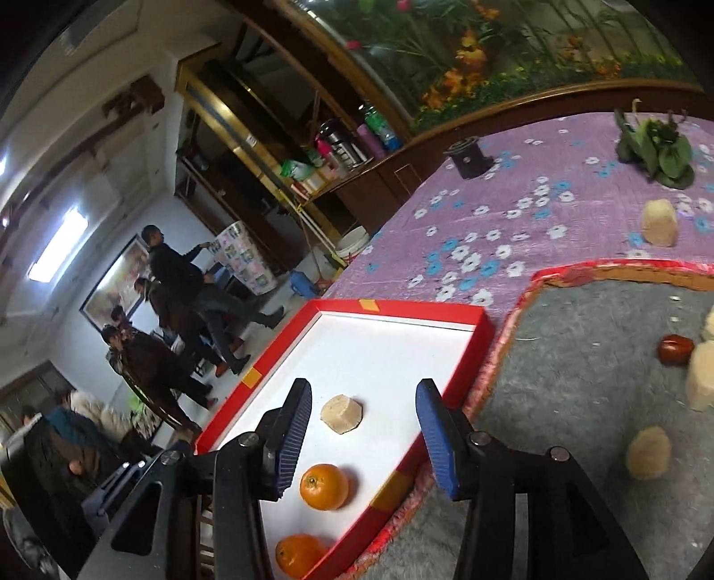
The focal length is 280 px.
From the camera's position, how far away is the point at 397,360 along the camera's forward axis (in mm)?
236

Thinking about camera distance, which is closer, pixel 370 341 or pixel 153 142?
pixel 370 341

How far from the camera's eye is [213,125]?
1.74 m

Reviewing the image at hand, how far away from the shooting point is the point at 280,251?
3784 mm

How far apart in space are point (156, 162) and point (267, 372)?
15.145 feet

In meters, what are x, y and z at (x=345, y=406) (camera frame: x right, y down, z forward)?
(-0.010, 0.069, 0.204)

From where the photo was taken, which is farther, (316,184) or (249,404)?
(316,184)

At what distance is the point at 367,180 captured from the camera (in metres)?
1.44

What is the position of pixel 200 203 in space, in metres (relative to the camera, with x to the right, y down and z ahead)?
(-2.841, -2.040, 4.034)

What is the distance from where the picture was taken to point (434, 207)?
16.77 inches

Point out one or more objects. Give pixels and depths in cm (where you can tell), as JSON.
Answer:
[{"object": "black cylinder", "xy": [467, 159], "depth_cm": 39.1}, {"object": "grey mat", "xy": [580, 357], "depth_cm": 12.8}, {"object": "green vegetable", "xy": [656, 151]}, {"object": "red-brown fruit", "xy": [675, 350]}]

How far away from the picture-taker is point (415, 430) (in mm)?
175

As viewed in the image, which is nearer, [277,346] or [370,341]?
[370,341]

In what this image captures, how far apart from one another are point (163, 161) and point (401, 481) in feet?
16.17

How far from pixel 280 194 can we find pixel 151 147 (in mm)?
2502

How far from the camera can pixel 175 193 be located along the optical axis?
3.81 meters

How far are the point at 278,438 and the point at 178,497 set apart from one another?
0.04 m

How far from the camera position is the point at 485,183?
37.2 cm
